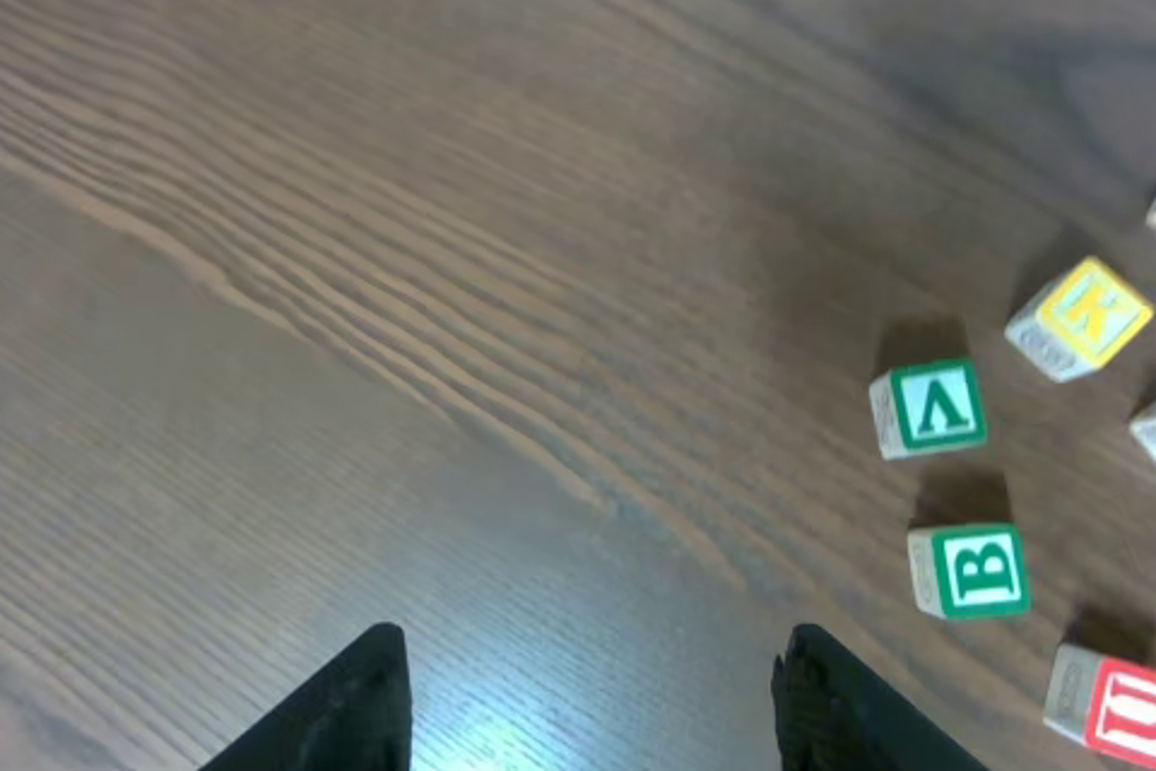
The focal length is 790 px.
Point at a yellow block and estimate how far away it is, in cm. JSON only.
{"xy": [1096, 312], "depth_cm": 27.9}
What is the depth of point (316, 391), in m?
0.339
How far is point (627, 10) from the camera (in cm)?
35.2
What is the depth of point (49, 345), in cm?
35.7
